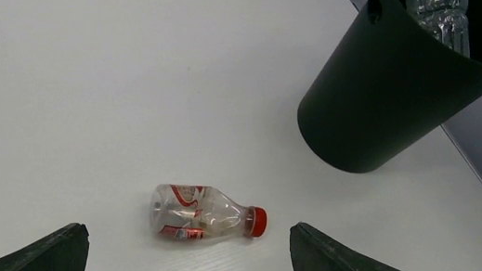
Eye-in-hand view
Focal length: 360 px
Q: Which horizontal direction does the red-capped bottle @ (186, 212) take toward the black bin @ (390, 83) in this image, right or left?
A: right
Q: At a 15 centimeters opening, is the red-capped bottle @ (186, 212) narrow enough for the gripper fingers? Reply YES or NO.
A: YES
Q: If someone slid the black bin @ (390, 83) over to the red-capped bottle @ (186, 212), would it travel up or down in the frame?
A: down
